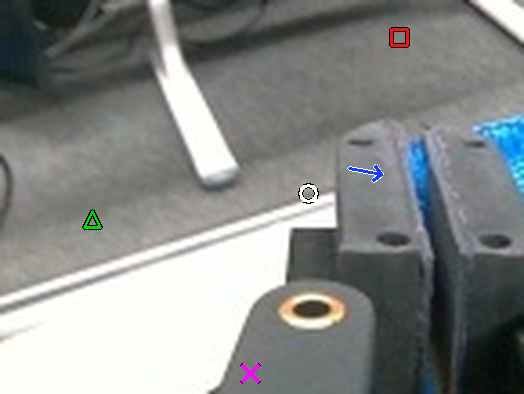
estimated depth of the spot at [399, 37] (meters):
1.70
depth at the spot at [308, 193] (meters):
1.37
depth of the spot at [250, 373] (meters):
0.07
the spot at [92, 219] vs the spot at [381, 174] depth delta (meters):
1.30
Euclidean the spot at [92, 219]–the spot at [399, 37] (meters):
0.77
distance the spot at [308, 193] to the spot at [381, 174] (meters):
1.27
